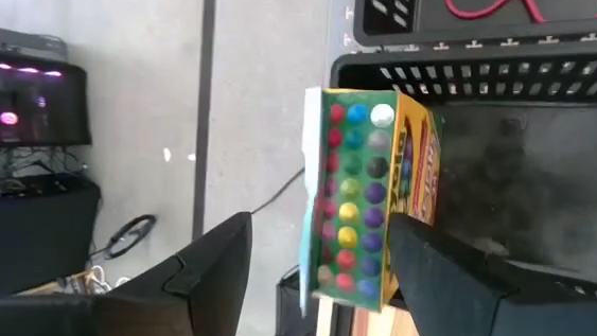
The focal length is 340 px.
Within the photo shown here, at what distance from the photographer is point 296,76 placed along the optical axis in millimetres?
1269

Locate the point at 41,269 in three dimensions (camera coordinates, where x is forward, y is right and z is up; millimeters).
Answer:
(1718, -1323, -524)

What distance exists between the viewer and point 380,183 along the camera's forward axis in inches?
4.27

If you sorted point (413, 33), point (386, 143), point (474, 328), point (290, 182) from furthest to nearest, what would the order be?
point (290, 182) → point (413, 33) → point (386, 143) → point (474, 328)

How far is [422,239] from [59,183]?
216.6 cm

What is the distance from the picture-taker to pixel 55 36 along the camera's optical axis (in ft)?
6.657

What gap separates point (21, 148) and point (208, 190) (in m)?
1.112

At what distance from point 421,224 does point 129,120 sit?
1914mm

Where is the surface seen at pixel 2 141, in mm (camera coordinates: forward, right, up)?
(1623, -1441, 129)

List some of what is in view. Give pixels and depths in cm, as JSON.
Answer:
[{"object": "crayon box", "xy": [367, 197], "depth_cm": 10.9}]

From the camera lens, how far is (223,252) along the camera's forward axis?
0.251ft

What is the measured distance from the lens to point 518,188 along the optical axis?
0.171 m

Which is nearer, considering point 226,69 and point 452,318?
point 452,318

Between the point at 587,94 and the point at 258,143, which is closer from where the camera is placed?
the point at 587,94

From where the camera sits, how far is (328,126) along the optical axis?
110mm

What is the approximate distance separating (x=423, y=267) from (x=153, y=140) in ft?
5.801

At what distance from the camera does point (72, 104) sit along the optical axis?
1.866 metres

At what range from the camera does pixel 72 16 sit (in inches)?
77.46
